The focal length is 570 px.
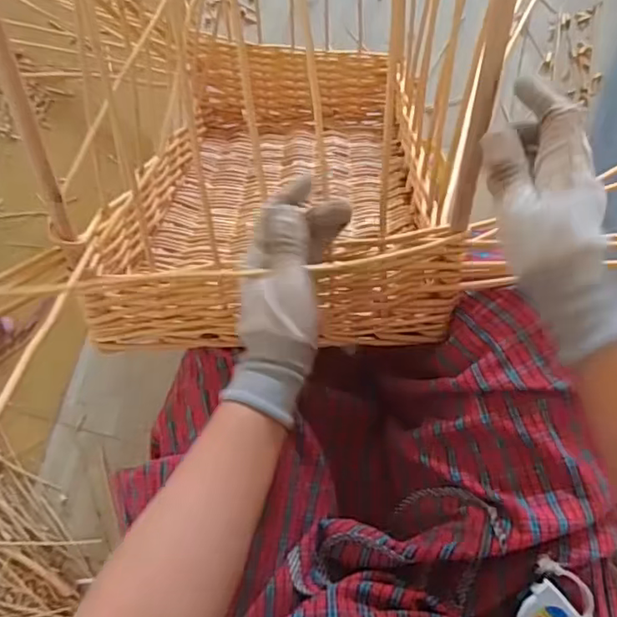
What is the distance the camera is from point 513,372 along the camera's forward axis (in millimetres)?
469

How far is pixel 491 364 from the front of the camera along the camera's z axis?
48.1 cm

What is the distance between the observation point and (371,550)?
48.0cm

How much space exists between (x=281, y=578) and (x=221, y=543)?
0.379 feet

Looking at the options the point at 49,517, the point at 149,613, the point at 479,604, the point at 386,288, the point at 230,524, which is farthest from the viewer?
the point at 49,517

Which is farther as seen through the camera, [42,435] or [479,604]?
[42,435]

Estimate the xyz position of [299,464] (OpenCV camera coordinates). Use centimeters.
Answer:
(-0.8, 14.5, 54.1)

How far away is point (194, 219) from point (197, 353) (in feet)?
0.75

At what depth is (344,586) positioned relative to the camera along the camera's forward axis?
47.0cm

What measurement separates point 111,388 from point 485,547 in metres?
0.69

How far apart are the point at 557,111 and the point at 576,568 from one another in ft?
1.14

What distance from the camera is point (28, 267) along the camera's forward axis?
0.48 m

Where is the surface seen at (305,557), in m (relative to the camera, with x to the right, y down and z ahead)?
(-0.002, 0.212, 0.497)

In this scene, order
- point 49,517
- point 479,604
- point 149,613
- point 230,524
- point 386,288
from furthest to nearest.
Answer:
1. point 49,517
2. point 386,288
3. point 479,604
4. point 230,524
5. point 149,613

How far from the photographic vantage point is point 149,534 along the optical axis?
380 millimetres

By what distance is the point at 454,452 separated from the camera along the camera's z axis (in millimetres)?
497

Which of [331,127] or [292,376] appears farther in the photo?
[331,127]

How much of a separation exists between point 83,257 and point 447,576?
412mm

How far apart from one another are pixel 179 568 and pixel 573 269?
0.31 m

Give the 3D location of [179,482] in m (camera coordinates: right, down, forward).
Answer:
(-0.087, 0.118, 0.399)

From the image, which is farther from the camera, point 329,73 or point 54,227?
point 329,73

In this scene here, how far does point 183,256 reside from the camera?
0.68 metres

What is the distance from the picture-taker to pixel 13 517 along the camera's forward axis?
89.6 centimetres
